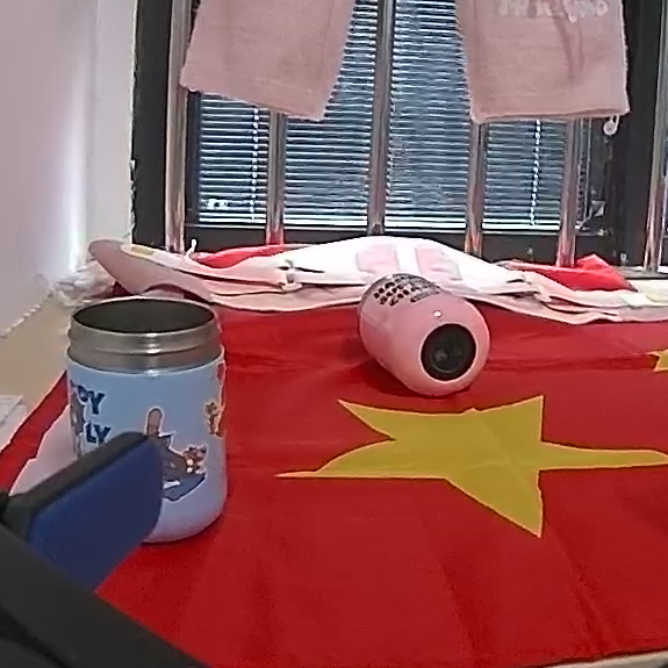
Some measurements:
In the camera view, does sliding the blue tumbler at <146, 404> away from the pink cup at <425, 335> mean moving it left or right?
left

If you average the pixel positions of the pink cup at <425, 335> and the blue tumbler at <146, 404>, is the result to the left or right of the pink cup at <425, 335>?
left

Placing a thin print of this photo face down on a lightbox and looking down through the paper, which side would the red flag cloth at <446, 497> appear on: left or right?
left

